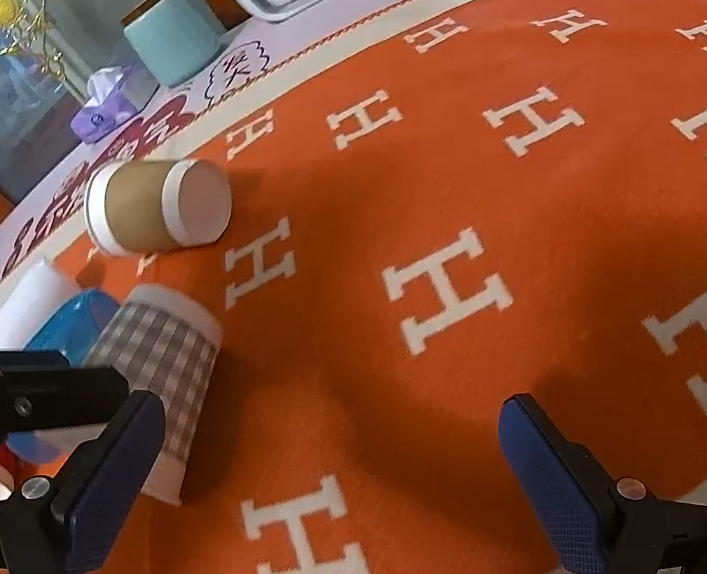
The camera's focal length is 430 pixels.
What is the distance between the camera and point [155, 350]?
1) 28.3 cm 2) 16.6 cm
2
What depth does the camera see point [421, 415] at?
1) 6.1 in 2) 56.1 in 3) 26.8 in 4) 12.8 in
1
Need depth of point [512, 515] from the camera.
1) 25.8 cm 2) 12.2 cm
2
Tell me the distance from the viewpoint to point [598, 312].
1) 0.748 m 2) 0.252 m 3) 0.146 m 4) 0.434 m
3
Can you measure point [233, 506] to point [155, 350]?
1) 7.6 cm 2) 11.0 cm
1
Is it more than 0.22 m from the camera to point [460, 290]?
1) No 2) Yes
1
